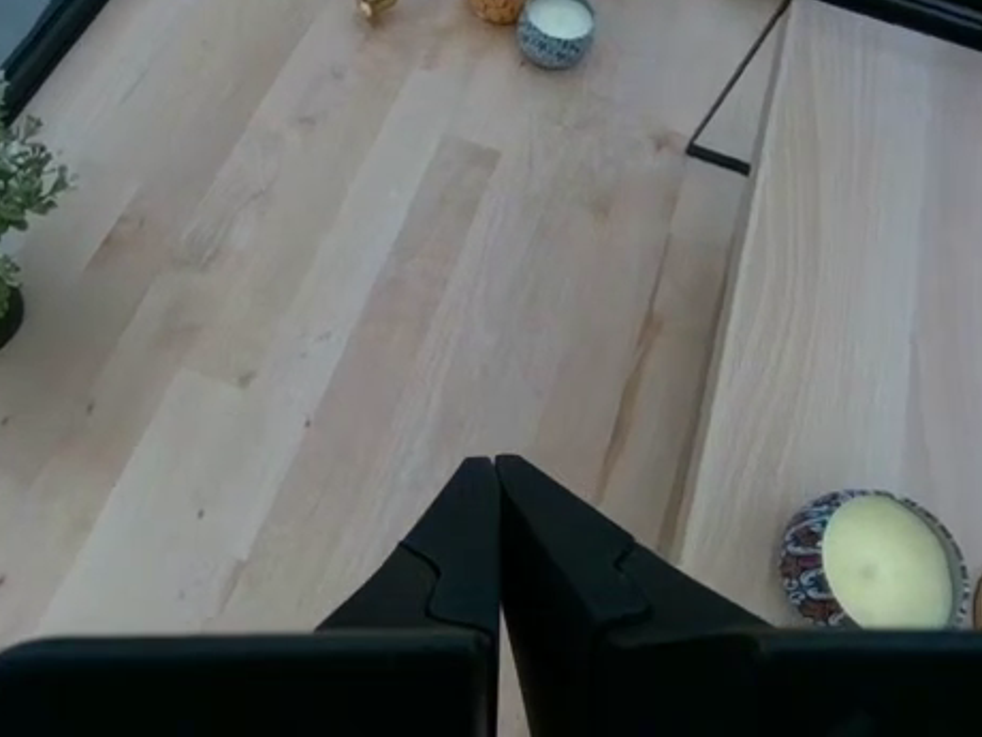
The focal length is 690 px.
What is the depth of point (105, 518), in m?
0.41
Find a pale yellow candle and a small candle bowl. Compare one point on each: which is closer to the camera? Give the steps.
Pale yellow candle: pixel (889, 569), depth ≈ 26.0 cm
Small candle bowl: pixel (556, 50), depth ≈ 55.6 cm
Depths: 26.0 < 55.6
Answer: pale yellow candle
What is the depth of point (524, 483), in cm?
9.4
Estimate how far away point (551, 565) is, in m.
0.07
